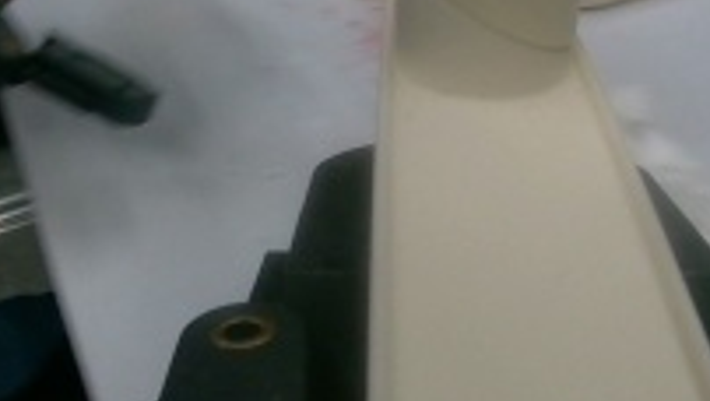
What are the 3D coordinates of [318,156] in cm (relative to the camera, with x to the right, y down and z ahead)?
(-1.4, -1.7, 30.0)

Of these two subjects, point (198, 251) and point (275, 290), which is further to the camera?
point (198, 251)

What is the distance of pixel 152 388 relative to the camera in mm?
226

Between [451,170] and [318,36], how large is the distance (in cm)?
28.8

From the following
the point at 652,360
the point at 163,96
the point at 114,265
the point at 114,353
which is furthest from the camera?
the point at 163,96

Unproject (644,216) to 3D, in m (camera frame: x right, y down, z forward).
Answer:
(0.032, 0.002, 0.082)

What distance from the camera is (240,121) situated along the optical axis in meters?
0.321

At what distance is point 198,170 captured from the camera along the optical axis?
29.8cm

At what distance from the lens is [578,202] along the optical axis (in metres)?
0.085

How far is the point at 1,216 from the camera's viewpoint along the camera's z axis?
1347 mm

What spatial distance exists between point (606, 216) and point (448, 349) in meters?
0.025

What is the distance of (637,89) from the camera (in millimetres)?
318

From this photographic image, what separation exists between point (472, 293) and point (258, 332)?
0.071 ft

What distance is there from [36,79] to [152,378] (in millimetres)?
104

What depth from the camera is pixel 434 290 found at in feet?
0.255

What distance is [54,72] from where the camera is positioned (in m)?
0.252

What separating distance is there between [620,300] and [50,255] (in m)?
0.236

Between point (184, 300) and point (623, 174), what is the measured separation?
187 mm

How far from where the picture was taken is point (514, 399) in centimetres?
6.8

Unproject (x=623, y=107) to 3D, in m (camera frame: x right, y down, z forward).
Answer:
(0.112, -0.039, 0.309)

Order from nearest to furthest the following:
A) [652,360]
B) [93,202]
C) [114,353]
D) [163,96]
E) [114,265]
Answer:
[652,360]
[114,353]
[114,265]
[93,202]
[163,96]

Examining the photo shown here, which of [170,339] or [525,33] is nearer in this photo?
[525,33]
